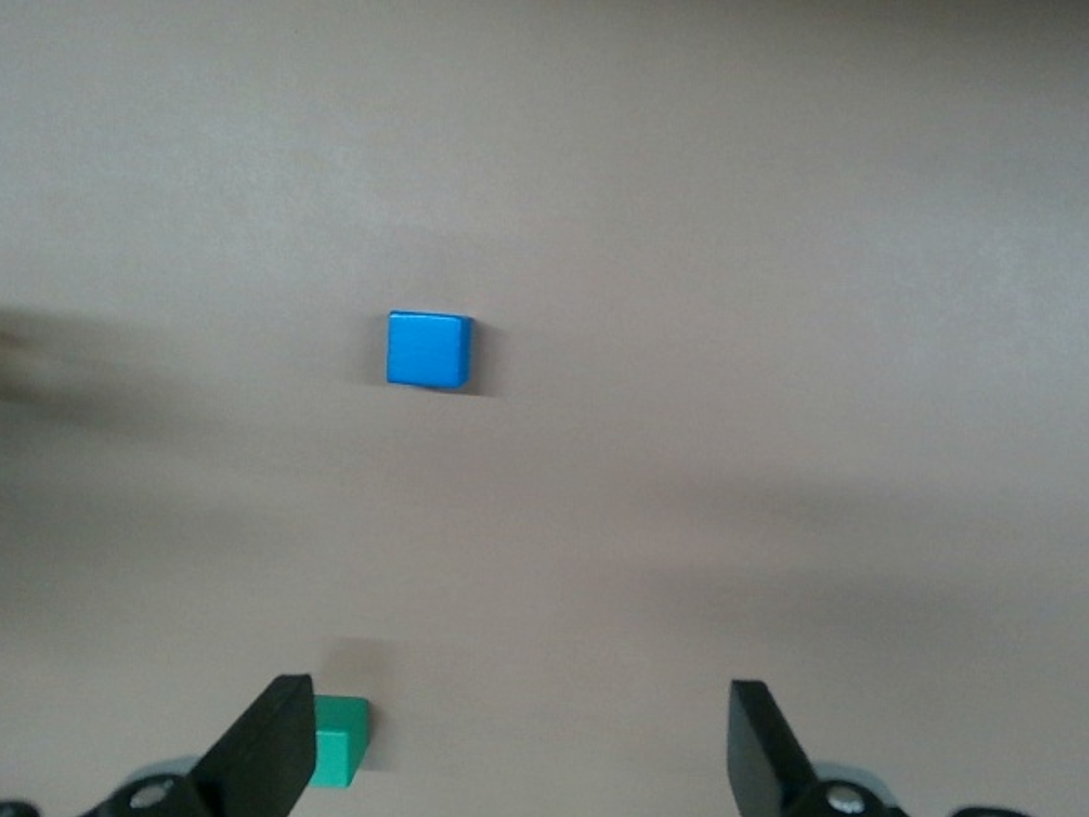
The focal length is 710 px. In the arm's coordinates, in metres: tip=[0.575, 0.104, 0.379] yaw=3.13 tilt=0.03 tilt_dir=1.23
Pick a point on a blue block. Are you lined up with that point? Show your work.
Blue block: at (431, 345)
Where the gripper would land: (561, 445)
Gap right in the picture ≈ -0.087 m
Gap up in the picture ≈ 0.078 m
Picture right, in the arm's axes = (cos(yaw), sin(yaw)) = (cos(3.13), sin(3.13)) = (-1.000, 0.012)
Picture up, in the arm's axes = (-sin(yaw), cos(yaw)) = (-0.012, -1.000)
Move = gap right * picture right + gap up * picture up = -0.087 * (-1.000, 0.012) + 0.078 * (-0.012, -1.000) = (0.086, -0.079) m
Target = tip + move = (0.575, 0.104) + (0.086, -0.079) = (0.661, 0.025) m
Length of the move = sqrt(0.086^2 + (-0.079)^2) = 0.117 m
Lined up (within 0.02 m)? 0.117 >= 0.02, so no
